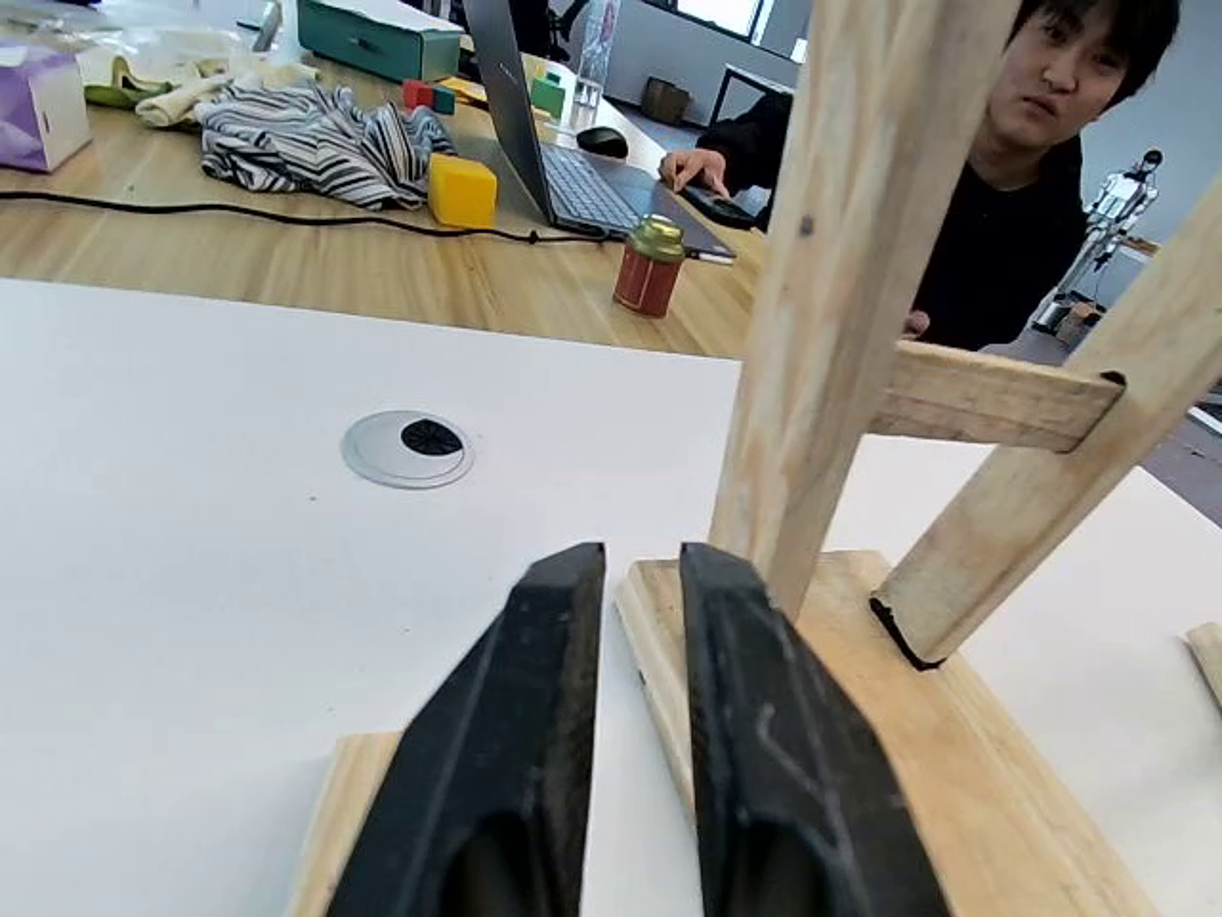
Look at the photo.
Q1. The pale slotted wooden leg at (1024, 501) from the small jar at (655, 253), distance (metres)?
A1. approximately 0.390m

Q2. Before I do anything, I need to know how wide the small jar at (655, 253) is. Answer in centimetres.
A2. approximately 4.8cm

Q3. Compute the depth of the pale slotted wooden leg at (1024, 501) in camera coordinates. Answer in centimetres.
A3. approximately 20.7cm

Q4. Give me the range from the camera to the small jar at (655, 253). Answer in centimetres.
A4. approximately 50.7cm

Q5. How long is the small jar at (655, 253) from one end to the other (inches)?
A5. approximately 3.2in

